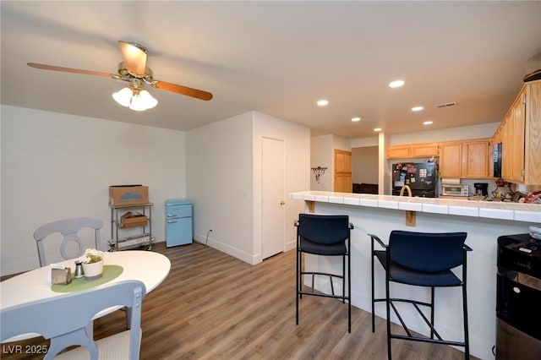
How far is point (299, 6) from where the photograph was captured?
1.33 m

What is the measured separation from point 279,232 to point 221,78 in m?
2.76

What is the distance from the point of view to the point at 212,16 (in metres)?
1.41

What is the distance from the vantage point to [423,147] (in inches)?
196

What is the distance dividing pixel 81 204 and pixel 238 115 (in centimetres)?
317

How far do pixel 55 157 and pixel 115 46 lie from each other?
3003 millimetres

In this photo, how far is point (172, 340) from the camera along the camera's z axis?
193cm

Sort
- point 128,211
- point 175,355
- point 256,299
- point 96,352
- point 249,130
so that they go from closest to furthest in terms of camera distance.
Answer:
point 96,352
point 175,355
point 256,299
point 249,130
point 128,211

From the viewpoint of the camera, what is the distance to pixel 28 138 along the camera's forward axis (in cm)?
334

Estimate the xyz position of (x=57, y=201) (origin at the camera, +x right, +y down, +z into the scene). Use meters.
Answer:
(-3.53, 0.36, 3.58)

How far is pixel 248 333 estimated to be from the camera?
6.61ft

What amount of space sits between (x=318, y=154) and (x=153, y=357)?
17.1 ft

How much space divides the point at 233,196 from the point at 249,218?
1.81ft

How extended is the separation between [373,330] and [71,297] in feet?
7.53

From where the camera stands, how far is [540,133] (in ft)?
5.83

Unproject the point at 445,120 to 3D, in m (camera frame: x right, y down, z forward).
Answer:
(3.32, -1.13, 4.12)

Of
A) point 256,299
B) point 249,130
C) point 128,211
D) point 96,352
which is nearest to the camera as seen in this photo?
point 96,352

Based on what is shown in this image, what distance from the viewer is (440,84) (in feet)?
8.07

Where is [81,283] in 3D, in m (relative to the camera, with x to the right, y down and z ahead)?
(-1.23, 0.67, 1.41)

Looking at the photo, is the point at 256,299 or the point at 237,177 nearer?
the point at 256,299

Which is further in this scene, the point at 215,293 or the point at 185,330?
the point at 215,293

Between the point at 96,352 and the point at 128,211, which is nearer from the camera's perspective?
the point at 96,352

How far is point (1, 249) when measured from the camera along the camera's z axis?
3160 millimetres
